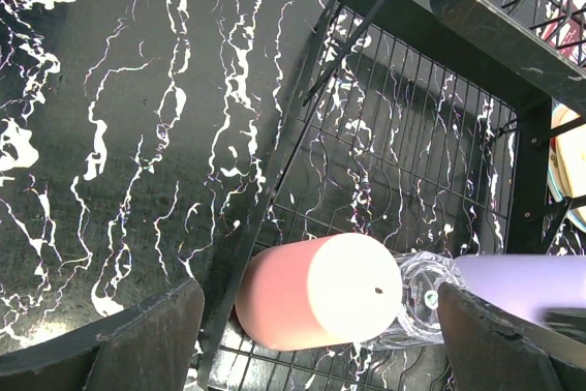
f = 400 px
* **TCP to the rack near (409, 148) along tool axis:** 29.3cm.
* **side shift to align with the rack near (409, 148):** 9.3cm to the right.
